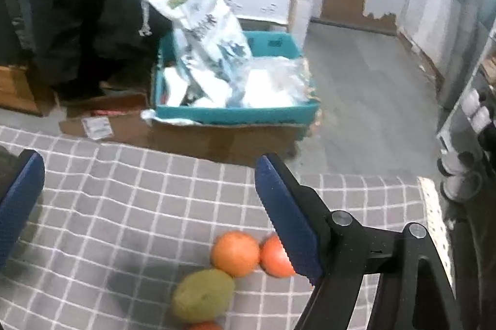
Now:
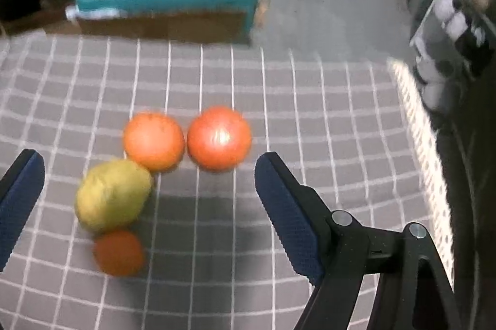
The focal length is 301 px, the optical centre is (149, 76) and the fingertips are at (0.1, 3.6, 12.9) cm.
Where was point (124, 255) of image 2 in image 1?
out of view
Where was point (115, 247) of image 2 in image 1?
out of view
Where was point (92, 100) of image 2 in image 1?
[179, 214]
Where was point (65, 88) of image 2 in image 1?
[155, 201]
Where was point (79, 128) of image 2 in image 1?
[168, 238]
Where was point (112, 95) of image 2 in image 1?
[197, 211]
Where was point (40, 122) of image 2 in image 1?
[132, 230]
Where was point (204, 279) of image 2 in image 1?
out of view
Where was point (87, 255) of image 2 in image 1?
out of view
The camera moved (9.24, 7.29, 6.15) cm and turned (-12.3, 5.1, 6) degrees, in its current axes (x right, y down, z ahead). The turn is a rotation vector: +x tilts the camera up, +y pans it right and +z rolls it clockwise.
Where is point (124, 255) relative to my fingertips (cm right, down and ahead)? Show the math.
In image 1: out of view, so can't triangulate
Depth by eye ≈ 22.2 cm
Right of the camera ≈ -2.1 cm
Down from the camera ≈ 15.2 cm
From the fingertips = (right, down, depth) − fingertips = (-2.1, 15.2, 22.2) − (0.1, 3.6, 12.9) = (-2.2, 11.6, 9.3) cm
Between the fingers? no
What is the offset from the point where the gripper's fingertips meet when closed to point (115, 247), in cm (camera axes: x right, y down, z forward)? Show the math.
In image 1: out of view, so can't triangulate
Depth by eye ≈ 22.6 cm
Right of the camera ≈ -2.9 cm
Down from the camera ≈ 14.7 cm
From the fingertips = (right, down, depth) − fingertips = (-2.9, 14.7, 22.6) − (0.1, 3.6, 12.9) = (-3.0, 11.1, 9.7) cm
Between the fingers? no
